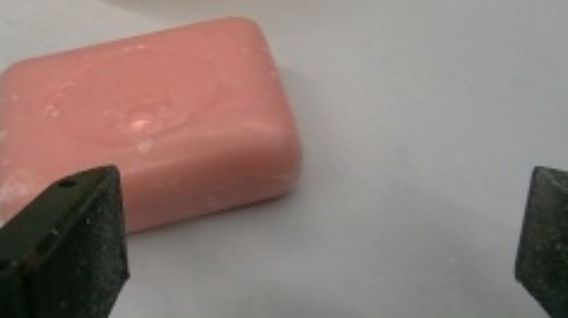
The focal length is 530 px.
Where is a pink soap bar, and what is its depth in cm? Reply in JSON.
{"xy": [164, 104], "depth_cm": 13.3}
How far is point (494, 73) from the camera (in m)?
0.175
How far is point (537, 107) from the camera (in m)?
0.167
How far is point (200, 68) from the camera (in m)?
0.140
